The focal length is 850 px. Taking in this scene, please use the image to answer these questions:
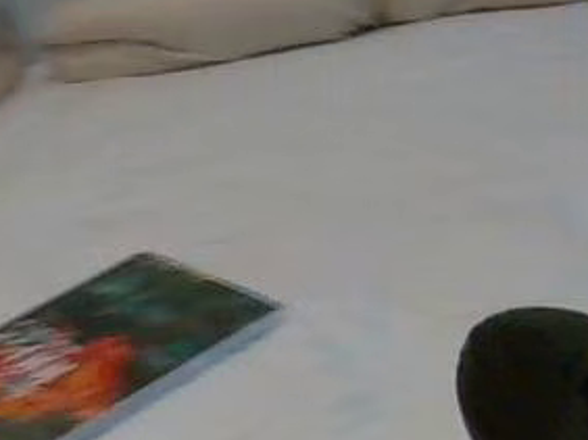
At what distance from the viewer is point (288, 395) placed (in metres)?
0.459

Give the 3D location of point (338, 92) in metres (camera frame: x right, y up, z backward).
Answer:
(0.045, 0.136, -0.977)

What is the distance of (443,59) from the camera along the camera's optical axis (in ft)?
3.365

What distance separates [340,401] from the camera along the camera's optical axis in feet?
1.482

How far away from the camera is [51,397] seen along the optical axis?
1.526ft

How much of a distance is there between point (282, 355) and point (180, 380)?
0.202 ft

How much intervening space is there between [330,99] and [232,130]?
0.116 m

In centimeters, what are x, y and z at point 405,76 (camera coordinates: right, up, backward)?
(11.7, 15.4, -99.2)

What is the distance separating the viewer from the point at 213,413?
44.7 centimetres

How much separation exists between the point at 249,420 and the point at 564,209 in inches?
12.15

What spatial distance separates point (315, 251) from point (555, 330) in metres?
0.528

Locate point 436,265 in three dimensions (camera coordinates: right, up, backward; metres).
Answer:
(0.091, -0.031, -0.582)

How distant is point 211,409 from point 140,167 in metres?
0.452

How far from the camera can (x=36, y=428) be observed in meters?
0.439

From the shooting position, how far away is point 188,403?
45.9cm

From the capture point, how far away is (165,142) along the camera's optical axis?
91.8cm

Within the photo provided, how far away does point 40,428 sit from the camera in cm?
43.9

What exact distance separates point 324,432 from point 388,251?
20.7 centimetres
